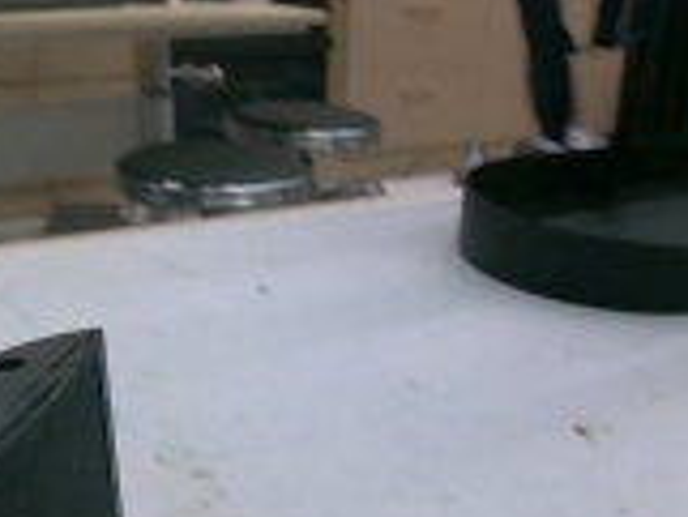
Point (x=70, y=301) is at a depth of 363 millimeters.
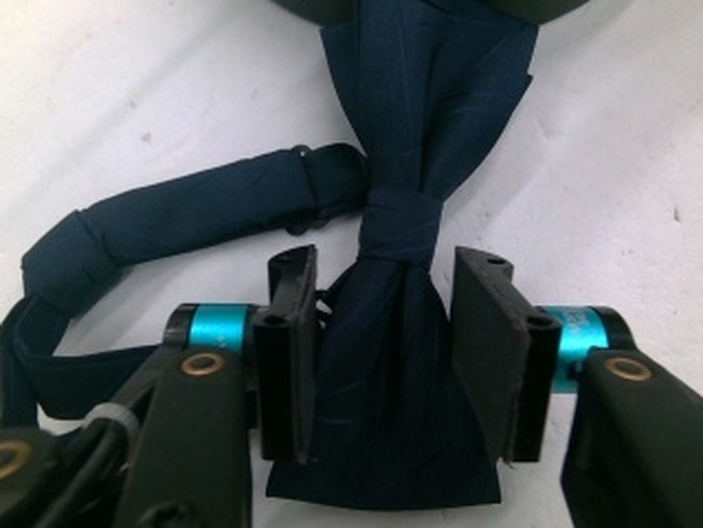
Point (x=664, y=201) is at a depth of 120 millimeters.
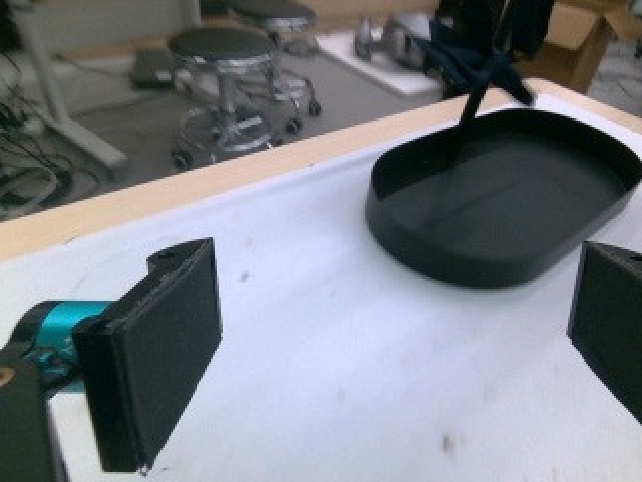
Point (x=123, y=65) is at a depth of 2124 millimeters.
